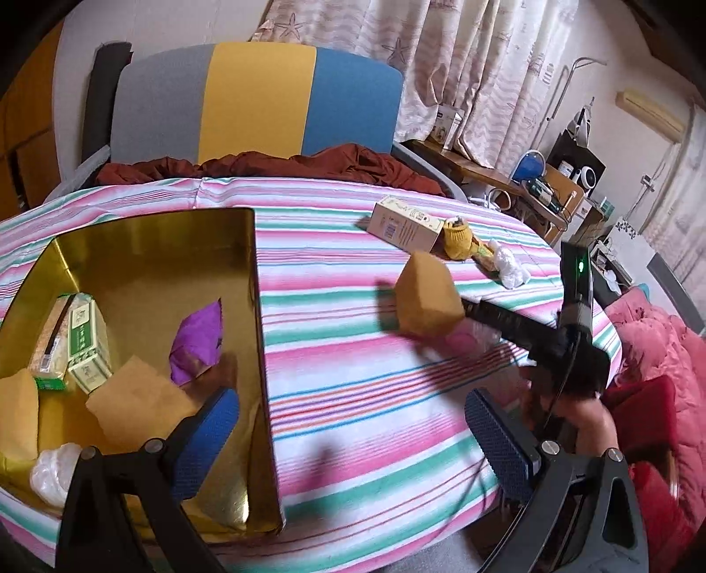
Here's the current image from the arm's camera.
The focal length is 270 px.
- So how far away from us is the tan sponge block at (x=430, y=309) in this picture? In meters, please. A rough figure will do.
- 0.22 meters
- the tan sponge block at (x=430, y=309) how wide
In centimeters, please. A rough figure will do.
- 6 centimeters
